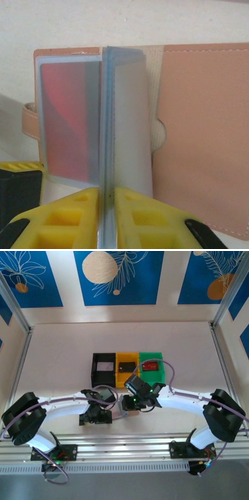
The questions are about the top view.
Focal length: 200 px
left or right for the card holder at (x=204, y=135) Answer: It's right for the card holder at (x=204, y=135).
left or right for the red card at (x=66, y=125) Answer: It's left for the red card at (x=66, y=125).
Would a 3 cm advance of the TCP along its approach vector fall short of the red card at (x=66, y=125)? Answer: Yes.
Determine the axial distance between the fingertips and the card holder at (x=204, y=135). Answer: Around 0.027 m forward.
